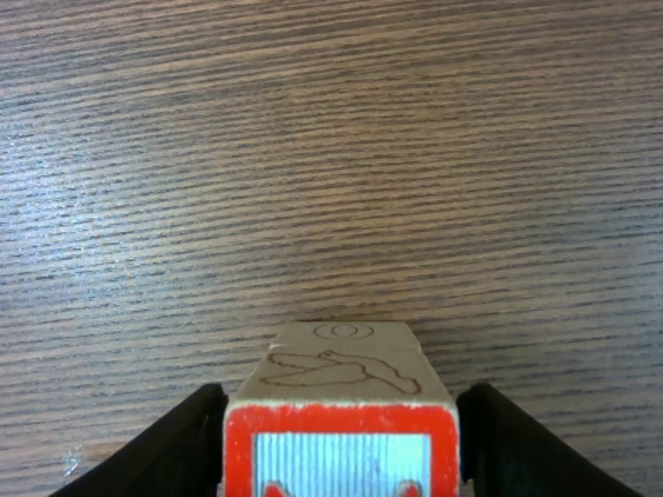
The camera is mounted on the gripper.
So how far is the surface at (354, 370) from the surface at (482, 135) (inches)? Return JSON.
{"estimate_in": 3.0}
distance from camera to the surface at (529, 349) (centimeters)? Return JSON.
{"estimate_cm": 11.6}
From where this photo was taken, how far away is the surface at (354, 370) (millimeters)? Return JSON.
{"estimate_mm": 74}
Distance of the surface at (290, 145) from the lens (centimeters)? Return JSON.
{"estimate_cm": 11.9}
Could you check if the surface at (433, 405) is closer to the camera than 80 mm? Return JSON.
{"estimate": true}
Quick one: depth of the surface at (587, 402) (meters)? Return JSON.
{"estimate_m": 0.115}
